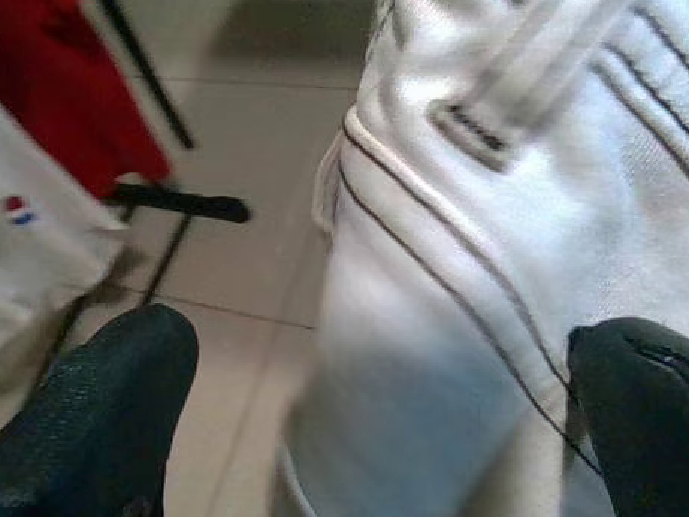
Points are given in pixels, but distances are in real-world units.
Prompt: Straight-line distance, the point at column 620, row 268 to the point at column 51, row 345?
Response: 993 mm

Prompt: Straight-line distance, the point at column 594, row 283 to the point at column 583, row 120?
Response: 29 mm

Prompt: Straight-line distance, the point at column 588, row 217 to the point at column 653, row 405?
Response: 40 mm

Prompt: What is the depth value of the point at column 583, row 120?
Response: 109 mm

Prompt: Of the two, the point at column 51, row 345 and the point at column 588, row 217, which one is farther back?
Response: the point at column 51, row 345

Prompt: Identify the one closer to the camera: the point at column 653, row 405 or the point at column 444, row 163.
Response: the point at column 653, row 405

